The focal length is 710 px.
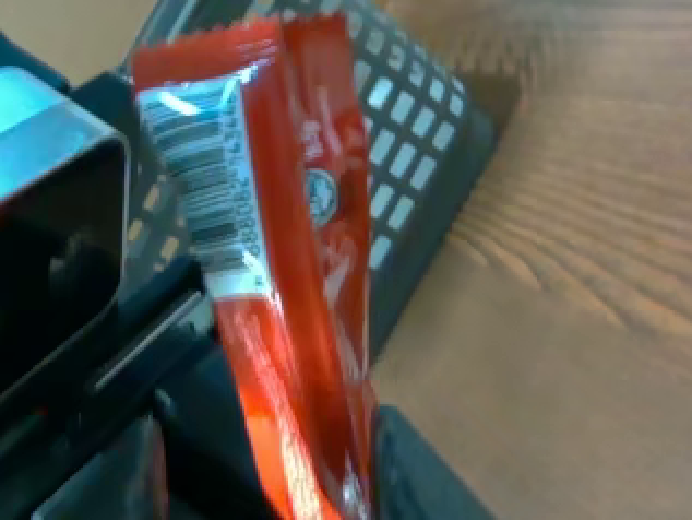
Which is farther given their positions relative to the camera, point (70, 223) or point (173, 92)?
point (70, 223)

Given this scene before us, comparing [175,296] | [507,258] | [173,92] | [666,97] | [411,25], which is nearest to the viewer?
[173,92]

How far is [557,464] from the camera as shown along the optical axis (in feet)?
1.39

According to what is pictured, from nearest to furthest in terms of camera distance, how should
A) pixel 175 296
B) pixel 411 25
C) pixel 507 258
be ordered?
pixel 175 296 → pixel 507 258 → pixel 411 25

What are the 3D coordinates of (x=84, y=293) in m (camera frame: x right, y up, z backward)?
(-0.044, -0.006, -0.114)

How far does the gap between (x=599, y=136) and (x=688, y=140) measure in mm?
72

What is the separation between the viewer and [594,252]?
46.8cm

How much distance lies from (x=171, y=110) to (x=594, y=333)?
40.9 centimetres

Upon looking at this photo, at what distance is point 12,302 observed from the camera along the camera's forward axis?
0.10 meters

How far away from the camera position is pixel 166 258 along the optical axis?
488mm

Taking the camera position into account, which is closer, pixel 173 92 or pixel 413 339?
pixel 173 92

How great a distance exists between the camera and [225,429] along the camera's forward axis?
128 mm

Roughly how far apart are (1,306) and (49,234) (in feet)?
0.04

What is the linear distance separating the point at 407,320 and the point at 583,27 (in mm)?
273

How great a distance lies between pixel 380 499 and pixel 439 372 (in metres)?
0.47

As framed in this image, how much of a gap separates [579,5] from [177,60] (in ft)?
1.95

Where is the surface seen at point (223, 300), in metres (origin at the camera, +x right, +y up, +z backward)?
(-0.014, -0.005, -0.081)

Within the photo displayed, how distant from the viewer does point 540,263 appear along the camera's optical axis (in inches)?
19.83

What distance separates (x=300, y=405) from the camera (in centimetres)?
8.4

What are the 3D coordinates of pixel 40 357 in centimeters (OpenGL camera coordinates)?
(-5.1, -1.6, -11.4)

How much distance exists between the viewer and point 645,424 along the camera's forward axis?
39.1cm

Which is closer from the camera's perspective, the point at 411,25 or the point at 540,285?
the point at 540,285

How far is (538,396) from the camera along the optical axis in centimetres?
45.7
